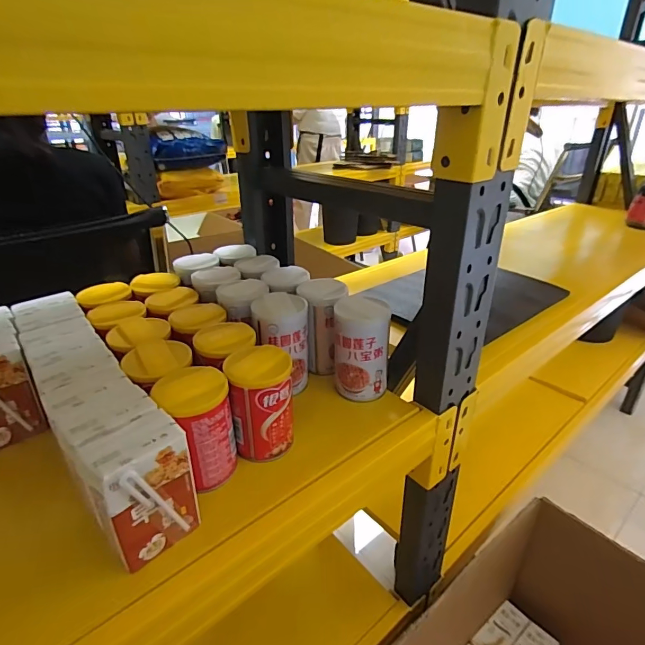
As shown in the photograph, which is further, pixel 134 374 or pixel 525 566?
pixel 525 566

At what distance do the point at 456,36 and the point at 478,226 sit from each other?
166 millimetres

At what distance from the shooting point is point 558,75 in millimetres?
411

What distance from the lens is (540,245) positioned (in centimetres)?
163.2

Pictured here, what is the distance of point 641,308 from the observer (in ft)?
4.398

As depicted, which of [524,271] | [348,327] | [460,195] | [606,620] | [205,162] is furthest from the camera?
[524,271]

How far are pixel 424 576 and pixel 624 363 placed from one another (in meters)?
1.119

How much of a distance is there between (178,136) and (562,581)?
1.615 metres

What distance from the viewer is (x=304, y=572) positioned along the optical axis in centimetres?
65.1

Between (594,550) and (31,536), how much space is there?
2.799 ft

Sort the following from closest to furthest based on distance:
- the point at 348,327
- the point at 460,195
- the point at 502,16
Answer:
the point at 502,16 < the point at 460,195 < the point at 348,327

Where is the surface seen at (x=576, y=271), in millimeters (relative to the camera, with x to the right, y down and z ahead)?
(953, -189, 1592)

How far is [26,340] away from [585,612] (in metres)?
1.015

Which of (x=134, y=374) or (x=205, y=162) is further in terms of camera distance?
(x=205, y=162)

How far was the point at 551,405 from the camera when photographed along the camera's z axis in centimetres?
104.7

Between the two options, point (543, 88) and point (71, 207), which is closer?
point (543, 88)

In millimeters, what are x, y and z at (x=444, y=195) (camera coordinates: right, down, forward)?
(114, -118, 397)

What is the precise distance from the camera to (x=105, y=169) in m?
0.940

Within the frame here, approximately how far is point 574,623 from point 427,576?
410 mm

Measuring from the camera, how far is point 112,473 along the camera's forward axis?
0.282 m

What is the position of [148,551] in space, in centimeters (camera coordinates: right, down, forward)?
(-13.6, 17.8, 33.0)

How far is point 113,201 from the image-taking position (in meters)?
0.981

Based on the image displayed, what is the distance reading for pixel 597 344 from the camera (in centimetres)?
136.5
